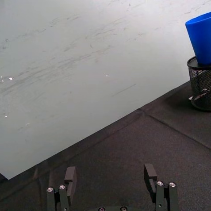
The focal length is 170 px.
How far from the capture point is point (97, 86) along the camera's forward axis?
70.3 cm

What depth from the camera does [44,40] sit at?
58.9 cm

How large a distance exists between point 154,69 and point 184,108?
0.400 meters

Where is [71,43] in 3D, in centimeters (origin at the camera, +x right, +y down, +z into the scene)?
(-12.4, -22.2, 61.9)

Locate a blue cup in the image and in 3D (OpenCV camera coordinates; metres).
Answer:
[207,35], at (0.177, -0.121, 0.300)

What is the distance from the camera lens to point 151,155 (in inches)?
12.34

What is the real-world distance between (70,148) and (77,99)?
0.978ft

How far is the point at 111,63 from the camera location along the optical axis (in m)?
0.690

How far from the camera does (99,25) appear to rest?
2.060ft

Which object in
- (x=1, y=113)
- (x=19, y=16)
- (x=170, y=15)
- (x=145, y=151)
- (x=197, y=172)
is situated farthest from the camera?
(x=170, y=15)

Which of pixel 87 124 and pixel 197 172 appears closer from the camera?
pixel 197 172

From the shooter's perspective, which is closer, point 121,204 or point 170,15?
point 121,204

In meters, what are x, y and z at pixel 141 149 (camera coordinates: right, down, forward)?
(0.070, 0.085, 0.337)

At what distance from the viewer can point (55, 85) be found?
65.1 centimetres

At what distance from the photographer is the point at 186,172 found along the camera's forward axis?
26.2 centimetres

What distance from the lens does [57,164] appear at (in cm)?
39.4

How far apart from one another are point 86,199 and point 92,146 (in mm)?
132

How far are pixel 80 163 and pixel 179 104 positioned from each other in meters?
0.267
